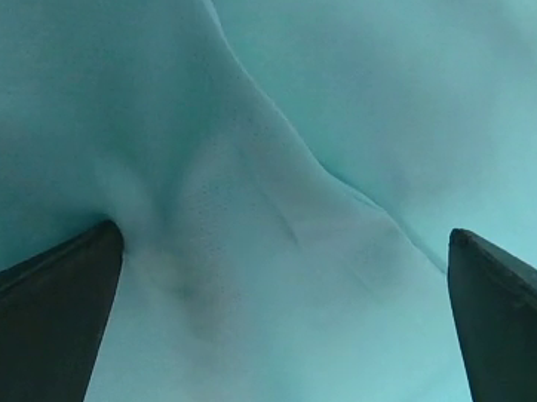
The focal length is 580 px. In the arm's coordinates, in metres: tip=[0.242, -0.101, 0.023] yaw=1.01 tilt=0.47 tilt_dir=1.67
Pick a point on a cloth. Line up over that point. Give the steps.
Cloth: pixel (295, 43)
Where the gripper would land: (262, 207)
Offset right in the picture ≈ 0.010 m
Offset up in the picture ≈ 0.045 m
Picture right, in the arm's axes = (cos(yaw), sin(yaw)) = (cos(1.01), sin(1.01)) = (0.532, 0.847)
Picture up, in the arm's axes = (-sin(yaw), cos(yaw)) = (-0.847, 0.532)
Move = offset right * picture right + offset up * picture up = 0.010 * (0.532, 0.847) + 0.045 * (-0.847, 0.532) = (-0.033, 0.032) m
Target = tip + move = (0.242, -0.101) + (-0.033, 0.032) = (0.209, -0.069) m
Distance to move = sqrt((-0.033)^2 + 0.032^2) = 0.046 m
Lined up already (within 0.02 m)? 0.046 >= 0.02, so no
